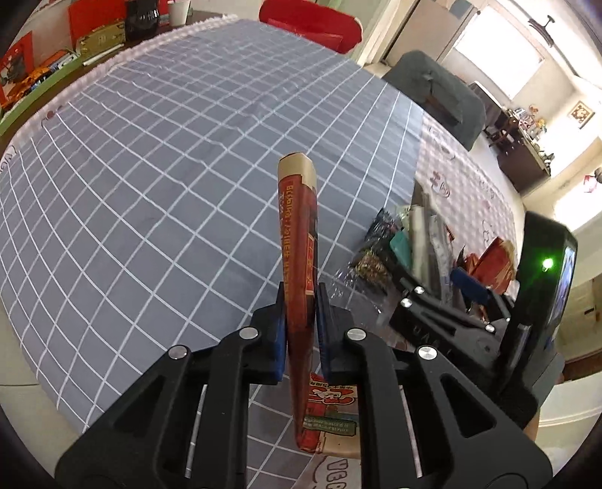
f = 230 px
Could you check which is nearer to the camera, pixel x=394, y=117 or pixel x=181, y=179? pixel x=181, y=179
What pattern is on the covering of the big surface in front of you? White grid lines on grey
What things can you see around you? I can see a covered table, a red chair, a dark grey chair, some plastic packets, a red packet between black gripper fingers and a black device with a green light.
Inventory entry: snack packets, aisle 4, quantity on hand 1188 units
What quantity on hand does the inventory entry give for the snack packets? 1188 units
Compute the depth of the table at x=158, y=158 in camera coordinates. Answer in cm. around 21.3 centimeters
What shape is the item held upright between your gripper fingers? It is long, thin and flat, like a narrow upright strip.
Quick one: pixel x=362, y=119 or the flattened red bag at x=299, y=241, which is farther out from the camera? pixel x=362, y=119
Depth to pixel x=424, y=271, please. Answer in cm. around 18.0 centimeters
